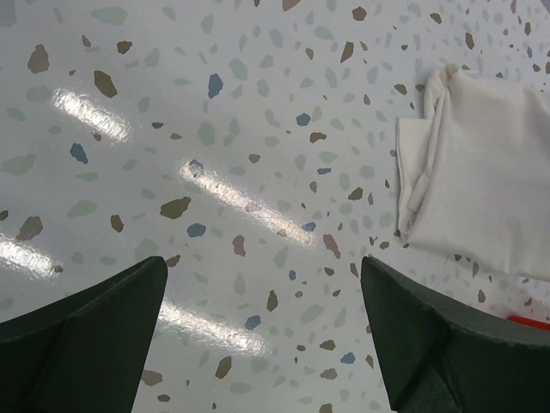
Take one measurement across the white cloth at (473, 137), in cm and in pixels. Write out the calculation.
True size ≈ 22.2 cm
Opposite edges: (473, 72), (473, 258)
Size in the image = 258 − 72 = 186 px
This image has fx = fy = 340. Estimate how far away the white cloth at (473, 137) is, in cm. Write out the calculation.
Distance from the camera = focal length × true size ÷ size in the image = 340 × 22.2 ÷ 186 = 40.6 cm
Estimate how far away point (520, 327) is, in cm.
7.5
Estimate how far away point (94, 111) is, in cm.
24.9
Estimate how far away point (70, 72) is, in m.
0.241
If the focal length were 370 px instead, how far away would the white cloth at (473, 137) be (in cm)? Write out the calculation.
Distance from the camera = focal length × true size ÷ size in the image = 370 × 22.2 ÷ 186 = 44.2 cm
